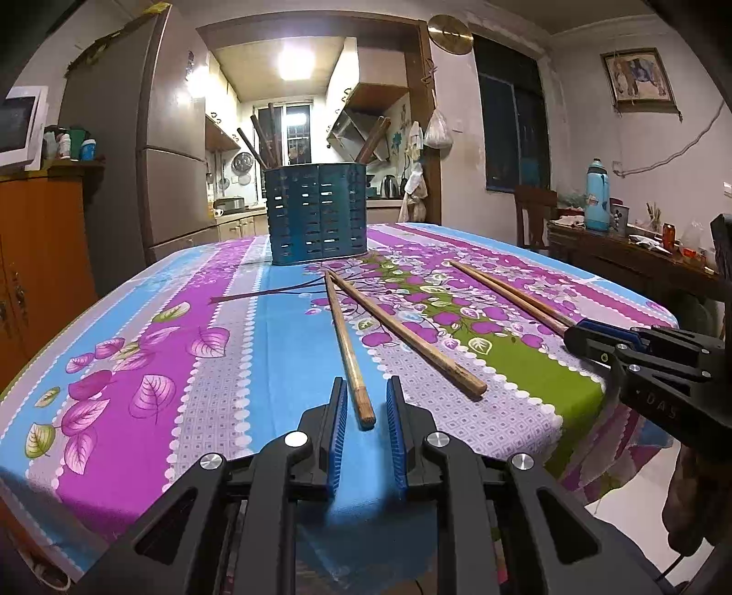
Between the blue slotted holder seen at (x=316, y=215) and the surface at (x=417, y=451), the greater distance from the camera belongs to the blue slotted holder seen at (x=316, y=215).
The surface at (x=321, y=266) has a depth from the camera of 368 mm.
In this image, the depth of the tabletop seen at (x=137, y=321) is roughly 227 mm.
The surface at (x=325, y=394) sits 135 mm from the camera.
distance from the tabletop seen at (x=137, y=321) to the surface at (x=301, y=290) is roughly 187 mm
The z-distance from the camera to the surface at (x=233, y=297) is 272 mm.
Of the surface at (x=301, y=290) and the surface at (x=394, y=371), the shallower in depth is the surface at (x=394, y=371).
